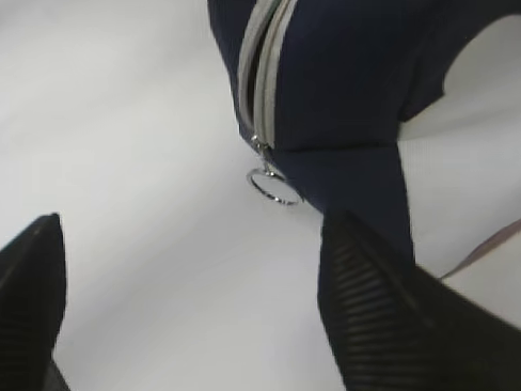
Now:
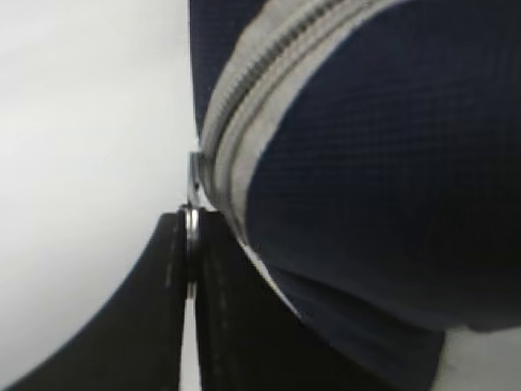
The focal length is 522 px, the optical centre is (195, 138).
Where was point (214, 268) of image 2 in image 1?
on the gripper
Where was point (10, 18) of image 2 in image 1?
[2, 87]
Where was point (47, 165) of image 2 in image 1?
[72, 188]
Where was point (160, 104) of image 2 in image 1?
[157, 118]
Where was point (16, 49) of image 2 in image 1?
[15, 109]
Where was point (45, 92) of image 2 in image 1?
[53, 134]
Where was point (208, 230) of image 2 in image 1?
on the gripper
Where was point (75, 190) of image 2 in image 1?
[103, 200]
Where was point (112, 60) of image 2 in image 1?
[105, 97]
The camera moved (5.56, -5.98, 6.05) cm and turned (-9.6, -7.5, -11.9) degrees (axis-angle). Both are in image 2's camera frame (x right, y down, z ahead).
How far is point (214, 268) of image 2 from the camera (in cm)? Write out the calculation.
In image 1: it moves with the camera, so can't triangulate
Estimated depth ≈ 9.1 cm
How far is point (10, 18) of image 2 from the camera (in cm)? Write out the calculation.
In image 1: (2, 87)
Lens distortion: small
With the camera's turn undone = (2, 87) rotated by (9.6, 7.5, 11.9) degrees = (94, -32)
Disparity in x = 94 - 10 = 84 px
Pixels from centre = 94 - 195 = -101 px
Depth = (focal length * move right - pixels from centre * move ahead) / disparity = (522 * 5.56 - (-101) * 6.05) / 84 = (2902.32 - (-611.05)) / 84 = 3513.37 / 84 = 41.8 cm
